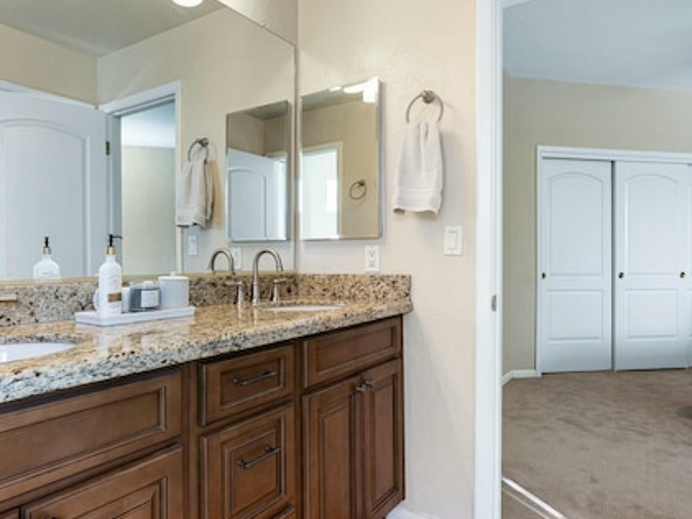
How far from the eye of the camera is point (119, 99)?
1618 millimetres

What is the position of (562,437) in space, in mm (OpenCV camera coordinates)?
(1281, 1059, 3028)

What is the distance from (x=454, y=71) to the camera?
6.23 ft

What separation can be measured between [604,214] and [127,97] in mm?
4429

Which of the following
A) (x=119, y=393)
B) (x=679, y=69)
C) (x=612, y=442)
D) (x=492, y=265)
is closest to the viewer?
(x=119, y=393)

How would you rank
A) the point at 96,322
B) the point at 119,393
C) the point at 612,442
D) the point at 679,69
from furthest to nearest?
the point at 679,69 > the point at 612,442 > the point at 96,322 > the point at 119,393

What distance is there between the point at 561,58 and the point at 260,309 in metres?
3.46

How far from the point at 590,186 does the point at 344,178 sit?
3.40m

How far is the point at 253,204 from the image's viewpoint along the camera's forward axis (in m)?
2.22

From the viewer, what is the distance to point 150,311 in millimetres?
1505

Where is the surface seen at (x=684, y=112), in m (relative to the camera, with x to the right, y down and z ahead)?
(3.20, -1.41, 4.85)

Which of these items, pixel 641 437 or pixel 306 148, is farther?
pixel 641 437

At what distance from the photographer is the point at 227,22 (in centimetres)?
199

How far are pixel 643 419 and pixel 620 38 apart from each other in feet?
8.75

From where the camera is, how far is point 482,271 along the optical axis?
1.84 metres

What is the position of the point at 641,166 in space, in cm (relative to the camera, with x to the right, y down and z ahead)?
(277, -88, 479)

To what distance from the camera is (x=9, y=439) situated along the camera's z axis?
76 cm

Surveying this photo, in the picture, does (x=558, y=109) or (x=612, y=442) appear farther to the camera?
(x=558, y=109)

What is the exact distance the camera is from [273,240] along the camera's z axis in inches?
89.9

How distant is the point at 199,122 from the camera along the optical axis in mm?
1946

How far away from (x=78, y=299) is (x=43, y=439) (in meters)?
0.74

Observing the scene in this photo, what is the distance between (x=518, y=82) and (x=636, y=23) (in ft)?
3.72
